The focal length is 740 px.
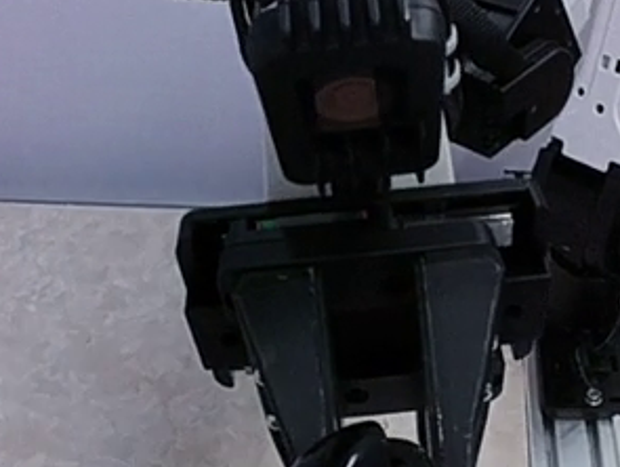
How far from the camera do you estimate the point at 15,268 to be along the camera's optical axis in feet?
2.149

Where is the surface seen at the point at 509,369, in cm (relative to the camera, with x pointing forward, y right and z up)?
(52.1, 14.5, -9.8)

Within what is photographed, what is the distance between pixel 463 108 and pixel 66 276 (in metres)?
0.461

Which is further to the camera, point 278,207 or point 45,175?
point 45,175

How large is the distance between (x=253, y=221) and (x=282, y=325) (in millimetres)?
36

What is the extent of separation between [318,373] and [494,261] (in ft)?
0.163

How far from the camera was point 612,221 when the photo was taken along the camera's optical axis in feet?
1.474

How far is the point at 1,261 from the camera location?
66.4 centimetres

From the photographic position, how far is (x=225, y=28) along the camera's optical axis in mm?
685

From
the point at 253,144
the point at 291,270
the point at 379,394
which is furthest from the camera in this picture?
the point at 253,144

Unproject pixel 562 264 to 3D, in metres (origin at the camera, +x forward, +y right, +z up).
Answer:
(0.498, 0.176, -0.021)

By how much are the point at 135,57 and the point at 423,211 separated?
23.02 inches

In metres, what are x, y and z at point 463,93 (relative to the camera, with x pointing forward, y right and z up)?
(0.276, 0.059, 0.053)

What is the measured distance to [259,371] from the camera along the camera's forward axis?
16.8 cm

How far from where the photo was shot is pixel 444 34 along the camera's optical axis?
12.6cm

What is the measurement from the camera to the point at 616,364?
1.634ft

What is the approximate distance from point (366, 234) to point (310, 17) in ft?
0.239

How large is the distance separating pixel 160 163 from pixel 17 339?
10.91 inches

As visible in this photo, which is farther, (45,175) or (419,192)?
(45,175)

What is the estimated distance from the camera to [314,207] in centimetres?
19.6

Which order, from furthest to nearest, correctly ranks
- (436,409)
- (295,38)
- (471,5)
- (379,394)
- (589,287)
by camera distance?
(589,287)
(471,5)
(379,394)
(436,409)
(295,38)

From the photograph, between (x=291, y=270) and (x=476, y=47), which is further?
(x=476, y=47)

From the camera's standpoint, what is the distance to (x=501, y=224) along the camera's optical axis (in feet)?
0.633
